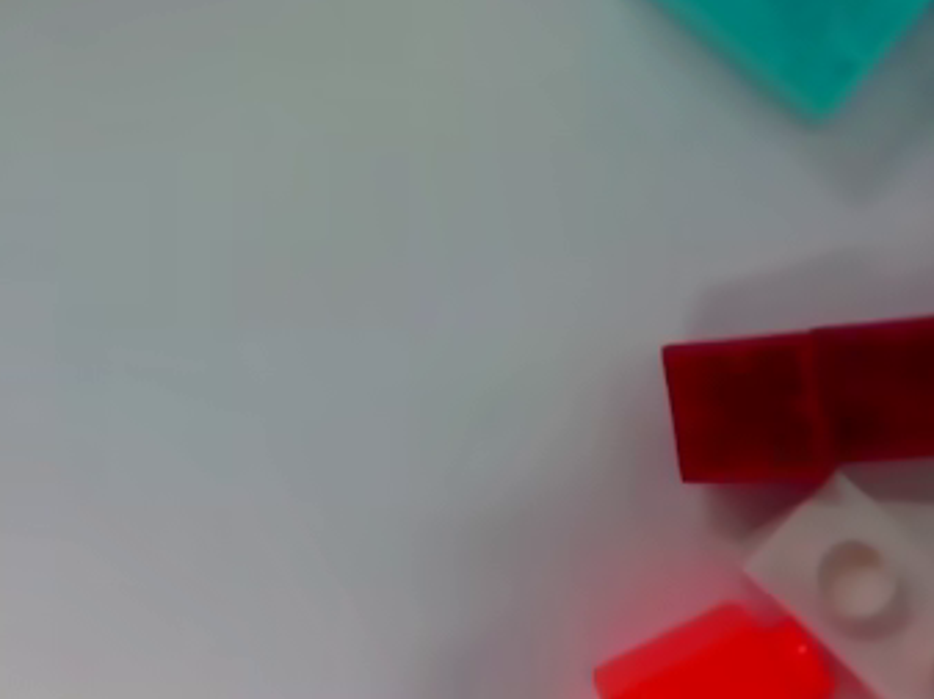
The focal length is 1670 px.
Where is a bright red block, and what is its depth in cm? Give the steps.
Location: (719, 697)
Edges: (595, 685), (833, 685)
Size in the image = 833 - 595 = 238 px
True size ≈ 2.5 cm
Distance from the camera = focal length · true size / size in the image = 1670 · 2.5 / 238 = 17.5 cm
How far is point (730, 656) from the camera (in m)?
0.18
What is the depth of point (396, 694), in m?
0.20
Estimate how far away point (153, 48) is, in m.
0.21
